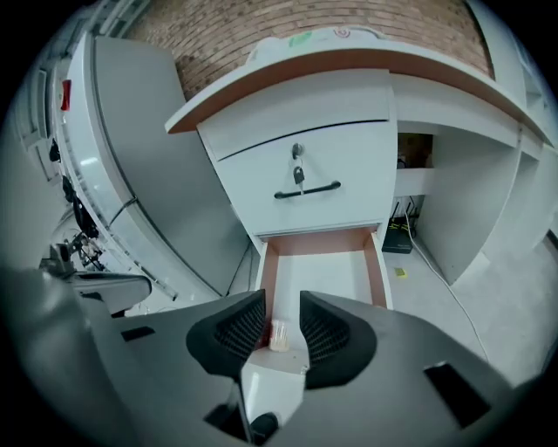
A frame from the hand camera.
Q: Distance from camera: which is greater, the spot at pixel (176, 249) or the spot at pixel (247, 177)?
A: The spot at pixel (176, 249)
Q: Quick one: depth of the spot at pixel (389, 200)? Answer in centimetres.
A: About 23.1 centimetres
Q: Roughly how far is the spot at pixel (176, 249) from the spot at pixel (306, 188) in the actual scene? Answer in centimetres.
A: About 59.6 centimetres
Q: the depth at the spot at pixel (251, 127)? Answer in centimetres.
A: About 20.1 centimetres
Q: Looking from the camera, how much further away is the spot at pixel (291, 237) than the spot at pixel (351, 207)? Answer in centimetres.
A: About 5.5 centimetres
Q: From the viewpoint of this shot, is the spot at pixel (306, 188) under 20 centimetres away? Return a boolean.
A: False
